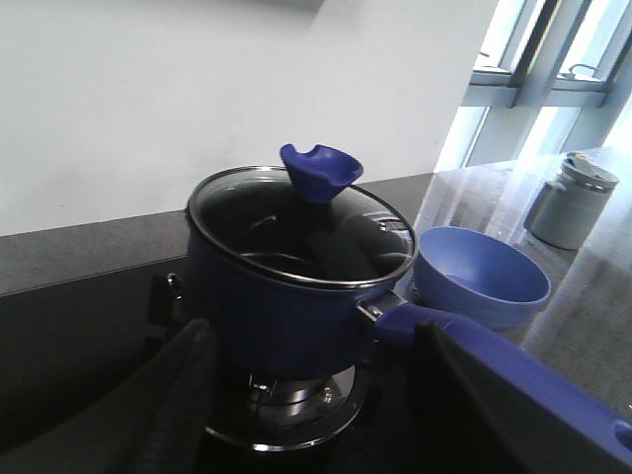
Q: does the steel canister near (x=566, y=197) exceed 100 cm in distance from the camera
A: no
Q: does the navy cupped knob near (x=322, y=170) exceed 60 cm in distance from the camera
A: no
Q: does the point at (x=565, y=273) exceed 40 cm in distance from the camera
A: yes
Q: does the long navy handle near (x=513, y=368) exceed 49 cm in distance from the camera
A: no
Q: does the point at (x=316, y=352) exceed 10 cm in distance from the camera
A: yes
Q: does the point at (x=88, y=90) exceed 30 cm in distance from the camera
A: yes
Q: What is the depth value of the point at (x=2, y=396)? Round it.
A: 34 cm
